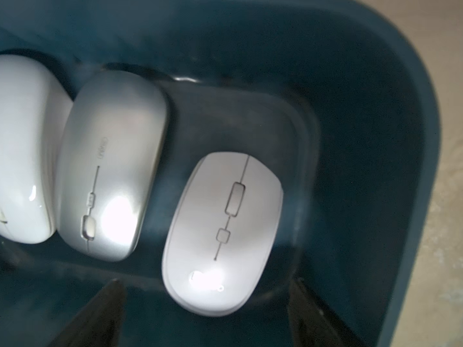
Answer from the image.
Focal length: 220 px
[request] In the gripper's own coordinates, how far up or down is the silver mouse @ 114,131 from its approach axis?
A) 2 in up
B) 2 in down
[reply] A)
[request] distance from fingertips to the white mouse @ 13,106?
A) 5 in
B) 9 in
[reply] A)
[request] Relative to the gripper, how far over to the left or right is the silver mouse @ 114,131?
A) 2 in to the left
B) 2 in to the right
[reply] A)
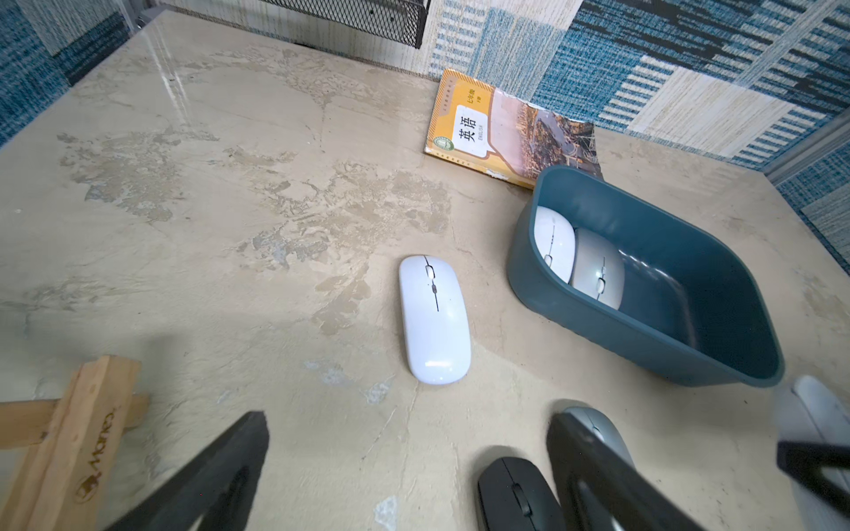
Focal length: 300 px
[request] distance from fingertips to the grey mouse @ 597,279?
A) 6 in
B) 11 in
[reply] B)
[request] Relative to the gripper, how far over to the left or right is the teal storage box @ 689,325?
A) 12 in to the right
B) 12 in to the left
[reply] A)
